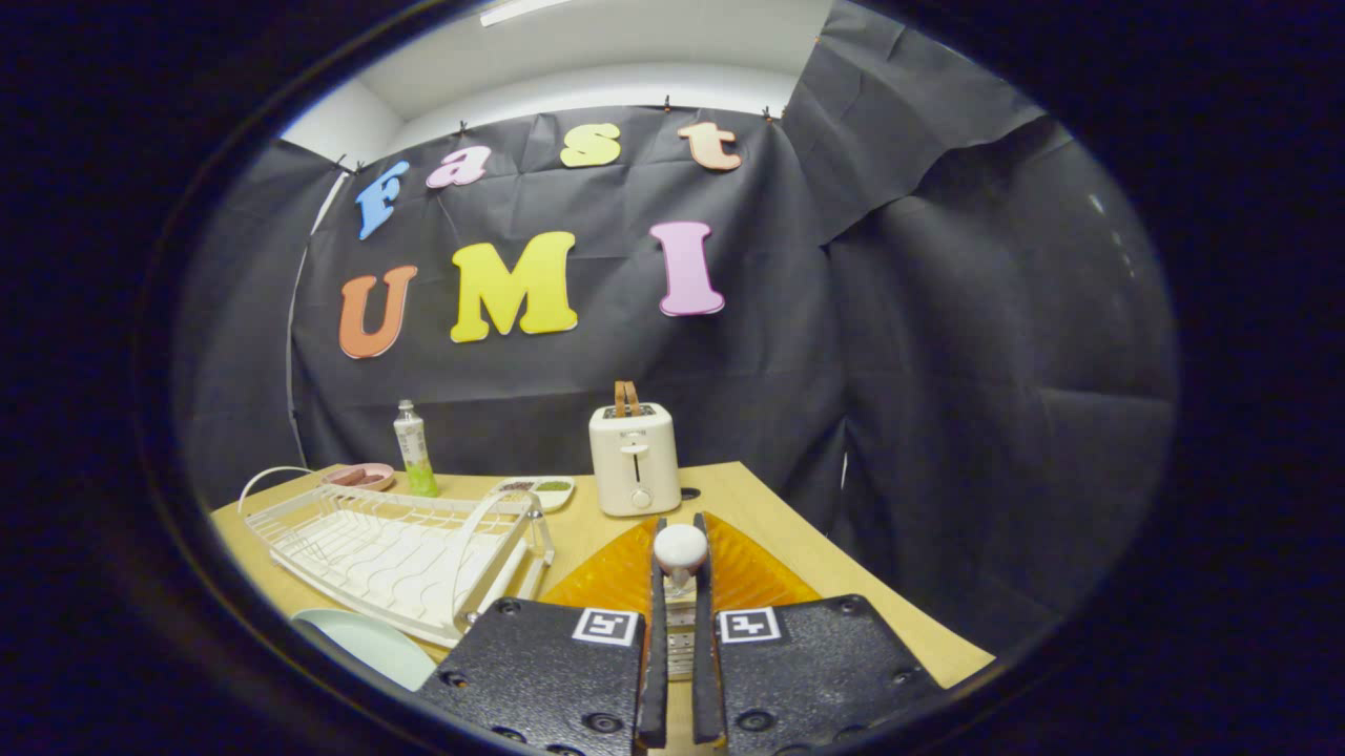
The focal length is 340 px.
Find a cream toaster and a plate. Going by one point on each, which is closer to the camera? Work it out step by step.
Cream toaster: pixel (633, 444), depth ≈ 44.1 cm
Plate: pixel (534, 484), depth ≈ 58.2 cm
Depths: 44.1 < 58.2
Closer to the camera: cream toaster
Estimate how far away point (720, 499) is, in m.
0.501
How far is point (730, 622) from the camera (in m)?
0.062
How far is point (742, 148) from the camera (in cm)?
86.1
